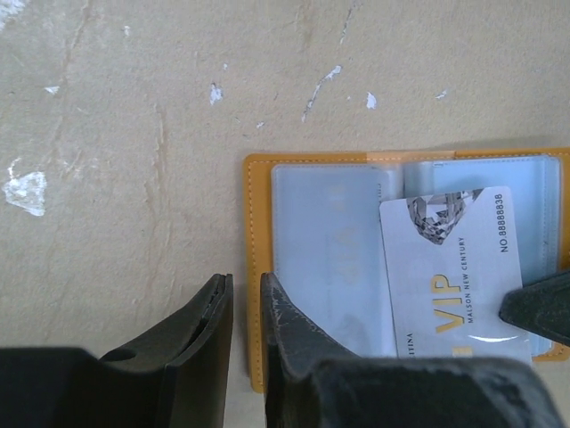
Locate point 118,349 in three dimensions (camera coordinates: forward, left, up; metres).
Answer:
(0.072, 0.032, -0.026)

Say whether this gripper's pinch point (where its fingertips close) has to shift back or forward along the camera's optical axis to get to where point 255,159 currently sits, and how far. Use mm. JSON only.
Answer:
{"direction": "forward", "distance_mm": 19}

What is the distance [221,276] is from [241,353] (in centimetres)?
5.4

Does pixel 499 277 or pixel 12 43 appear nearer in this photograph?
pixel 12 43

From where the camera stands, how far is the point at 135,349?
0.073 m

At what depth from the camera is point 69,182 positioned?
0.149m

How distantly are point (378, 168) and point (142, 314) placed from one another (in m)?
0.123

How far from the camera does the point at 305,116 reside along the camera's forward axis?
17.1cm

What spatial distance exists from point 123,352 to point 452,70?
18.7 centimetres

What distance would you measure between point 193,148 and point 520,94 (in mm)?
164

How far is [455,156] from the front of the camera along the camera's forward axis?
0.621ft

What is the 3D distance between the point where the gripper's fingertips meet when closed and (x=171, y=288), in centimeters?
3.7

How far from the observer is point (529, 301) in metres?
0.161

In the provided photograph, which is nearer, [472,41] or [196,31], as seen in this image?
[196,31]

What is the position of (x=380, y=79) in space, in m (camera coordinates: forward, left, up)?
(0.178, -0.044, 0.062)

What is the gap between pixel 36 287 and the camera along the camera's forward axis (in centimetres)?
14.8

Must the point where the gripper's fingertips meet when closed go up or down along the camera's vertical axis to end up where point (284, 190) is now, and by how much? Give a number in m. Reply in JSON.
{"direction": "up", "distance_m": 0.037}

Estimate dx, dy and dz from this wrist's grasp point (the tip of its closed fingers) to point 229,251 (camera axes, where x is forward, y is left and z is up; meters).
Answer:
(0.019, 0.009, 0.010)

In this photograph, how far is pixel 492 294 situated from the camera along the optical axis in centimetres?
17.1

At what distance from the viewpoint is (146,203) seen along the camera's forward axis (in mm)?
157

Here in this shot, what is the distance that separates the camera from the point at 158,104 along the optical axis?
0.155 m

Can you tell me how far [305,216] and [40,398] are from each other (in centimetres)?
14.5

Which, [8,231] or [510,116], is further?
[510,116]

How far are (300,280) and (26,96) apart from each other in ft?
0.439

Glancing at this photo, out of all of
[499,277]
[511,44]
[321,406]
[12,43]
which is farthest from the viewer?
[511,44]

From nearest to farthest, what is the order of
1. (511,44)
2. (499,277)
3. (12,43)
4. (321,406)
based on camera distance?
(321,406), (12,43), (499,277), (511,44)

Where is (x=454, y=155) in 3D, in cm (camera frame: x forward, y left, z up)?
(19.0, -8.2, 2.8)
